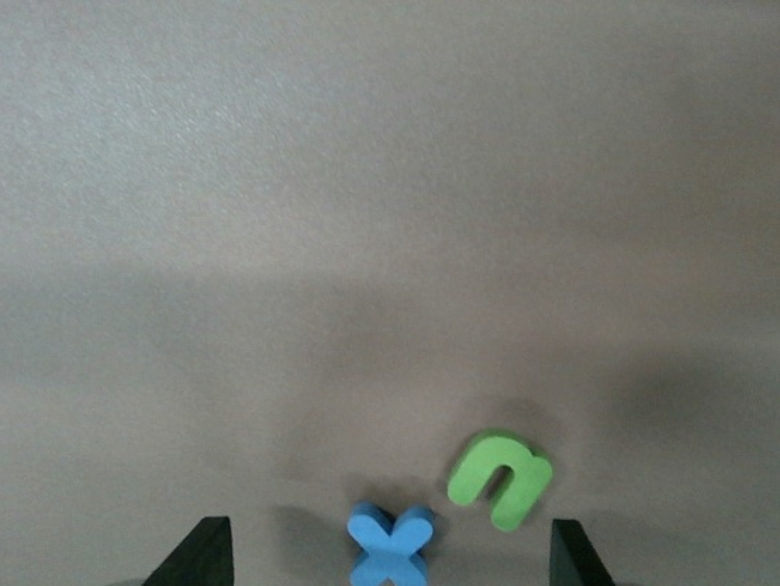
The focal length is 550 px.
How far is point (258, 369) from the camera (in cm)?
15.6
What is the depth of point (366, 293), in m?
0.152
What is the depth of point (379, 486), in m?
0.160
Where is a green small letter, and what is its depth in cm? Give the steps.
Position in the image: (494, 450)
Opposite edges: (463, 455), (535, 499)
Size in pixels = √((535 - 463)² + (499 - 455)²) = 84 px
True size ≈ 2.4 cm
Distance = focal length × true size / size in pixels = 550 × 2.4 / 84 = 15.7 cm
